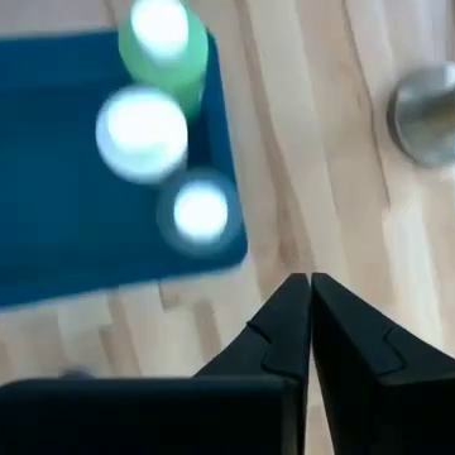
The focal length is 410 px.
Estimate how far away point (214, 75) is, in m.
0.321
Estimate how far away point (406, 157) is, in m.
0.409
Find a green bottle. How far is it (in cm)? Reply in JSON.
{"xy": [163, 33], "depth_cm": 20.2}
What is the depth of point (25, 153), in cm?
34.0
